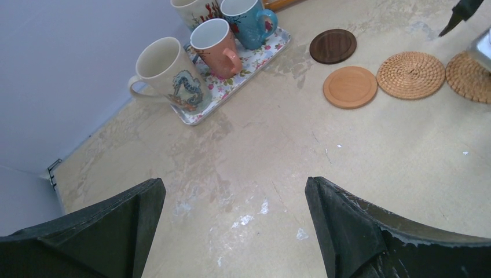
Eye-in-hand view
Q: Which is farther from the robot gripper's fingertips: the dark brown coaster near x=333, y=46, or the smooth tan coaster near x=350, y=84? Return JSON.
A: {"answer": "dark brown coaster"}
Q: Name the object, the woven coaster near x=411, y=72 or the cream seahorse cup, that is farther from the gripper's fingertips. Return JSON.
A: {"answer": "woven coaster"}
